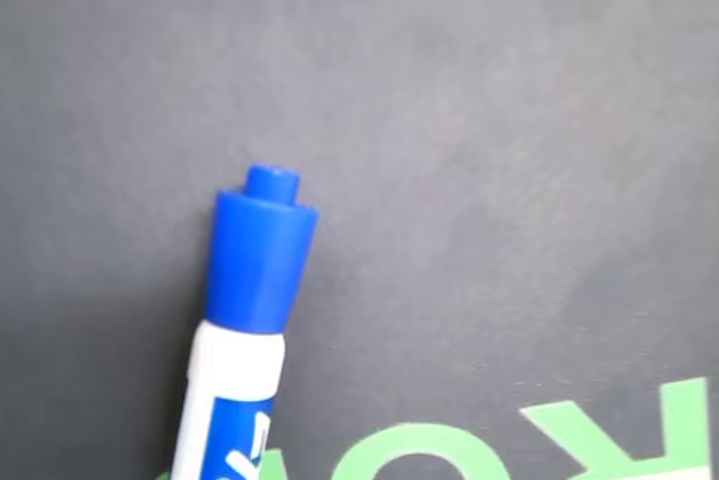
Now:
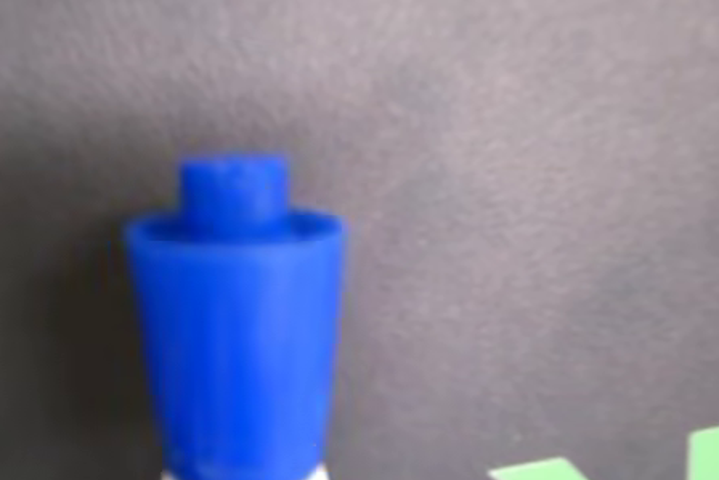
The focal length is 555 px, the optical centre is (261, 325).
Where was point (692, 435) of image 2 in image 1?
[663, 386]
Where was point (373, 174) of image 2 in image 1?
[441, 208]
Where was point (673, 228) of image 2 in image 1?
[634, 243]
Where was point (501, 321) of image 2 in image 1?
[524, 302]
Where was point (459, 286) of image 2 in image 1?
[496, 279]
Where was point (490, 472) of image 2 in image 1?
[521, 410]
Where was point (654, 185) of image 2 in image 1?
[619, 215]
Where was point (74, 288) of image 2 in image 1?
hidden
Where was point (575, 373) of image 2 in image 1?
[576, 338]
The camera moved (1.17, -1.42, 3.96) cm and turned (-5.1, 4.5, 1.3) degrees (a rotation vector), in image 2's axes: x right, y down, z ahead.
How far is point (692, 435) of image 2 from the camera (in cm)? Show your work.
In image 1: (663, 386)
Lens distortion: small
With the camera's turn undone = (663, 386) rotated by (5.1, -4.5, -1.3) degrees = (599, 326)
Parallax in y = 326 - 435 = -109 px
Pixels from centre = 326 - 325 = 1 px
Depth = (focal length × move down - pixels from centre × move ahead) / parallax = (555 × (-1.42) - 1 × 3.96) / (-109) = (-788.1 - 3.96) / (-109) = -792.06 / (-109) = 7.3 cm
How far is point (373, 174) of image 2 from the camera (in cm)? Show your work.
In image 1: (441, 208)
Lens distortion: small
With the camera's turn undone = (441, 208) rotated by (5.1, -4.5, -1.3) degrees = (394, 155)
Parallax in x = 394 - 373 = 21 px
Pixels from centre = 394 - 261 = 133 px
Depth = (focal length × move right - pixels from centre × move ahead) / parallax = (555 × 1.17 - 133 × 3.96) / 21 = (649.35 - 526.68) / 21 = 122.67 / 21 = 5.8 cm
